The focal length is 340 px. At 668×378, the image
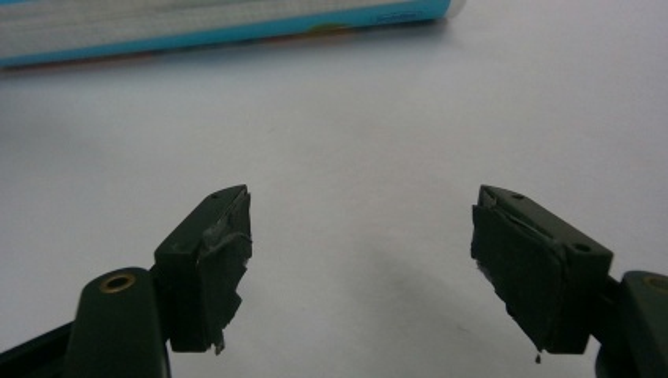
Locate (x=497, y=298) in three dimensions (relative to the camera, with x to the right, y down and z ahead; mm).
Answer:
(63, 42, 131)

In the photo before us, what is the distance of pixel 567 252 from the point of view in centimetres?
6.5

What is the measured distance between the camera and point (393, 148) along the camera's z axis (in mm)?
169

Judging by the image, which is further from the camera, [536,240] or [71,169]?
[71,169]

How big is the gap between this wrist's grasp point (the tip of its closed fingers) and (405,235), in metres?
0.042

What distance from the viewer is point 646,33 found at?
203 mm

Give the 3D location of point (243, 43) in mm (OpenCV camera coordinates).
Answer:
(-57, -93, 218)

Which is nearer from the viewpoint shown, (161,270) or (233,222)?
(161,270)

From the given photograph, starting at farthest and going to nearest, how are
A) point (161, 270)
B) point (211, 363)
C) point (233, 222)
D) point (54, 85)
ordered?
point (54, 85), point (211, 363), point (233, 222), point (161, 270)

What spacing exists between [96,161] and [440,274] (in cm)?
17.8

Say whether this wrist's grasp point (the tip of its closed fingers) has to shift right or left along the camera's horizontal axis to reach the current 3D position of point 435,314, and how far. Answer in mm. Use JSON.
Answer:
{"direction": "right", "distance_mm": 30}

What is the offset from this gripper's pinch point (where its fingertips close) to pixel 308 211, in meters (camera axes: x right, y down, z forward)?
(-0.020, 0.004, 0.042)

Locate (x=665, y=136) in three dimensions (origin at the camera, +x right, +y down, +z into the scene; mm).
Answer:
(161, -25, 165)

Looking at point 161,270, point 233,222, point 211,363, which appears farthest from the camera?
point 211,363

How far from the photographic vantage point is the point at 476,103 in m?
0.181

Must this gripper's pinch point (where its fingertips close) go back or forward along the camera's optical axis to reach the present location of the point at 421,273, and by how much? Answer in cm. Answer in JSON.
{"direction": "forward", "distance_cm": 2.5}

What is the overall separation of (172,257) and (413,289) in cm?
9.7

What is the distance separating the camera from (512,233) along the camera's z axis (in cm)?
8.0

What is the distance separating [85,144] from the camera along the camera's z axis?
0.185 metres

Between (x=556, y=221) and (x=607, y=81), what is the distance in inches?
6.40

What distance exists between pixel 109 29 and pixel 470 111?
0.203 metres

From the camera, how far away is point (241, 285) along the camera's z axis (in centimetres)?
14.0

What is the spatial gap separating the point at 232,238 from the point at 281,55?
0.515 feet

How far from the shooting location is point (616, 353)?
63 millimetres

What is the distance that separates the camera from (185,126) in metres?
0.186

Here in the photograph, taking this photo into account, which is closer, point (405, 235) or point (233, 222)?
point (233, 222)

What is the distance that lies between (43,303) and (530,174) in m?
0.220
